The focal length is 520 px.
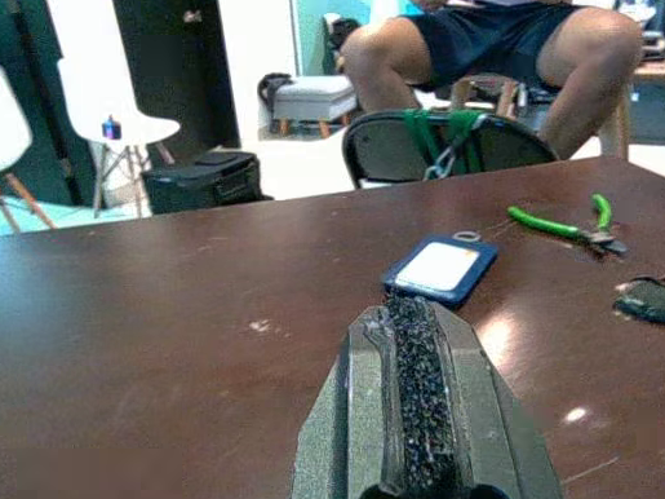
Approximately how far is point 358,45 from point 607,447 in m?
0.993

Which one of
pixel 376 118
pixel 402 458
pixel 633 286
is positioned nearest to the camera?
pixel 402 458

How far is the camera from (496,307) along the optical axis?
364 mm

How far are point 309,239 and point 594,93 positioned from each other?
0.764m

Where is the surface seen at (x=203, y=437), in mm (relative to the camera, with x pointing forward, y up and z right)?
(272, -98, -67)

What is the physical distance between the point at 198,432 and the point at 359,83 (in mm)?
965

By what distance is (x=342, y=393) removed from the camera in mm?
81

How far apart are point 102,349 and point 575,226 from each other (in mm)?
406

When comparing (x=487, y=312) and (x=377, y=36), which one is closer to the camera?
(x=487, y=312)

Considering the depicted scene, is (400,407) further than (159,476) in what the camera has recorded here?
No

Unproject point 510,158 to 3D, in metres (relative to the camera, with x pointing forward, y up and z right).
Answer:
(0.813, 0.143, 0.280)

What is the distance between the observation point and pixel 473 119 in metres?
0.807

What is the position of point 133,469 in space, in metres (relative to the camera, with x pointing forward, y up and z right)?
(0.255, -0.107, -0.096)

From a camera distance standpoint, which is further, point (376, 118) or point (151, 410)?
point (376, 118)

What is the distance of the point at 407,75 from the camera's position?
3.650ft

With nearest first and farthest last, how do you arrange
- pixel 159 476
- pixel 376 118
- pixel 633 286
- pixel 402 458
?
pixel 402 458, pixel 159 476, pixel 633 286, pixel 376 118

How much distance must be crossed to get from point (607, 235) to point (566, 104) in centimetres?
67.5

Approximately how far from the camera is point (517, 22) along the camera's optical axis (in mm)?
1115

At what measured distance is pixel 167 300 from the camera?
429 mm

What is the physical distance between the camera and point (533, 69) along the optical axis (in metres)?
1.130

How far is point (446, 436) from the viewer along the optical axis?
0.237 ft

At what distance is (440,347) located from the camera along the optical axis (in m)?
0.087
